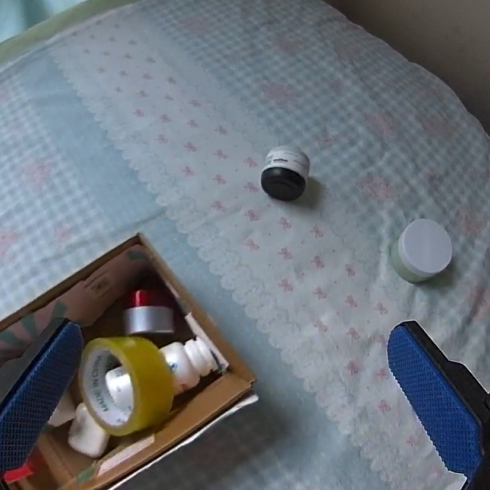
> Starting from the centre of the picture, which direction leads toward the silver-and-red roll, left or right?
Left
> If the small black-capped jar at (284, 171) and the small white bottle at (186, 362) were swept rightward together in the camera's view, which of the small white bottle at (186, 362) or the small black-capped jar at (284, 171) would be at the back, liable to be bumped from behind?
The small white bottle
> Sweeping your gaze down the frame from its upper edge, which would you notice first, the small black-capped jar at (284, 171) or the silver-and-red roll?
The small black-capped jar
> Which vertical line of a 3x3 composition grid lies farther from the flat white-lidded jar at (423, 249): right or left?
Left
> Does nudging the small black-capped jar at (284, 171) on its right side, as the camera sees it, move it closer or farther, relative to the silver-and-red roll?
Closer
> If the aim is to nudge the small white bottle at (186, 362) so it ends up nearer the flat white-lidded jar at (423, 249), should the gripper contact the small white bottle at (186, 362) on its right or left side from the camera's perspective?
Left
